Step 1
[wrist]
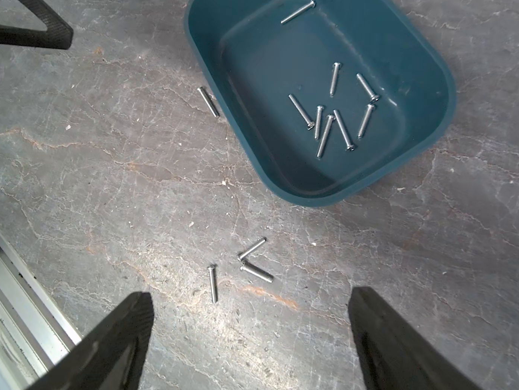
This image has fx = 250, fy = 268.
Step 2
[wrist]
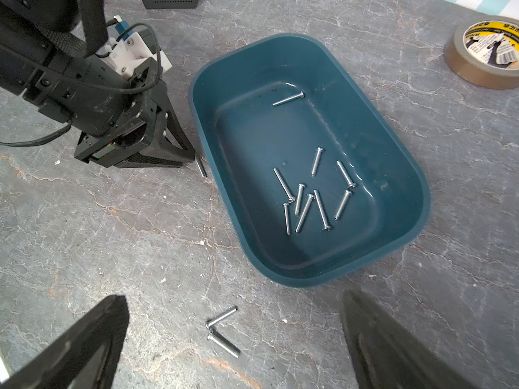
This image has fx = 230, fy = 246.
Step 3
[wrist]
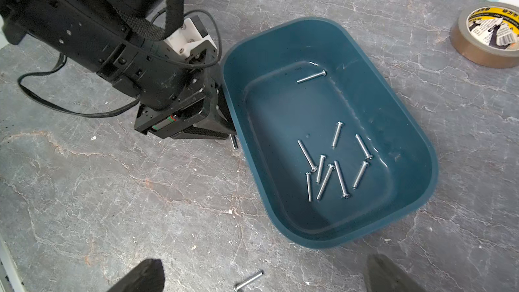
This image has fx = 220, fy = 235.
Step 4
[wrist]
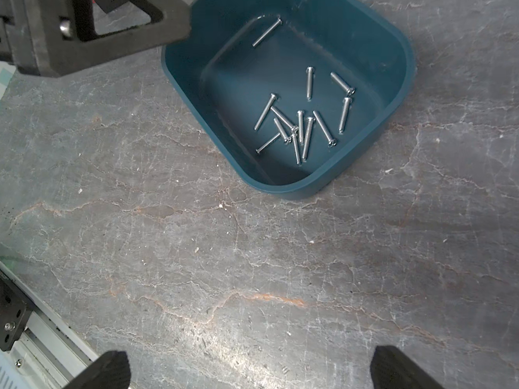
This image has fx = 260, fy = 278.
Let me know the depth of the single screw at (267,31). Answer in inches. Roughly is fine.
13
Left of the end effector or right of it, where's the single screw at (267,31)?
right
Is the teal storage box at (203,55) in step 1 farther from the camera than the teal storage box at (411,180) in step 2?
yes
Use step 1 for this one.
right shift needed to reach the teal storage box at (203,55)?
no
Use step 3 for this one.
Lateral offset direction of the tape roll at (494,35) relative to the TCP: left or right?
right
